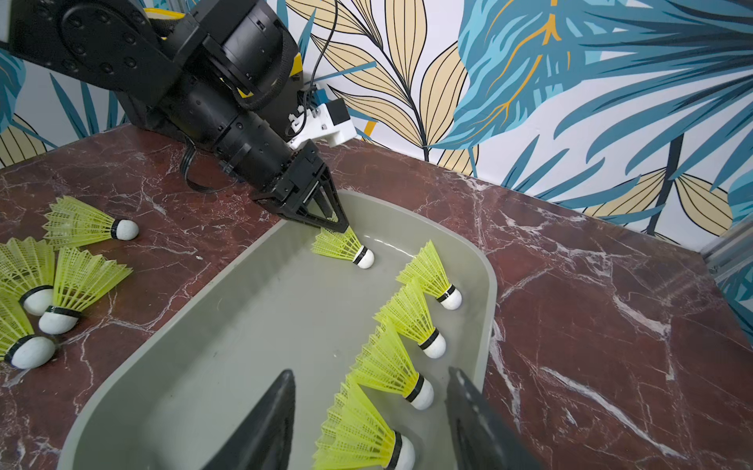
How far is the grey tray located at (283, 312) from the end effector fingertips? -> ~0.242 meters.
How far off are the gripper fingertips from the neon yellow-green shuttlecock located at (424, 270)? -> ~0.228 meters.
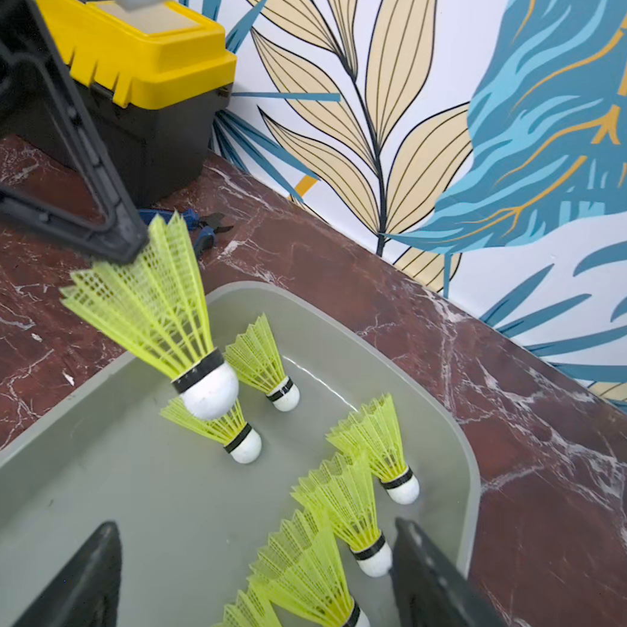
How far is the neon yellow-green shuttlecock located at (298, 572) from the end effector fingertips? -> ~0.176 meters.
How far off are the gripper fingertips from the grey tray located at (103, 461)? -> ~0.237 meters.
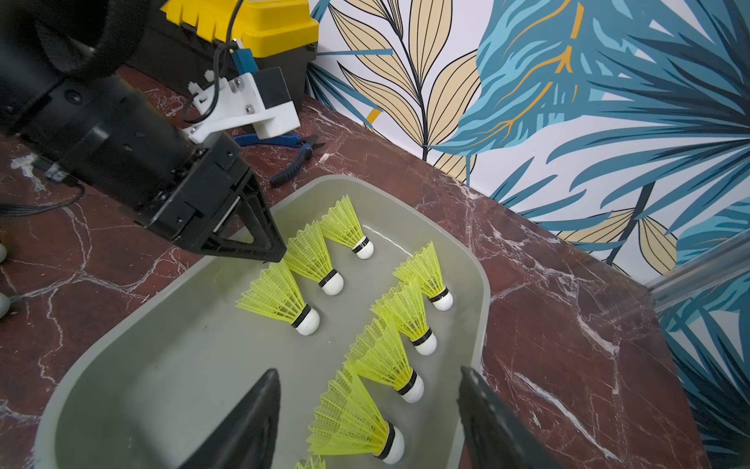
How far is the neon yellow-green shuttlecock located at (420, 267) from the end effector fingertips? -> ~0.236 meters.
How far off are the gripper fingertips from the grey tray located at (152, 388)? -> ~0.229 meters.
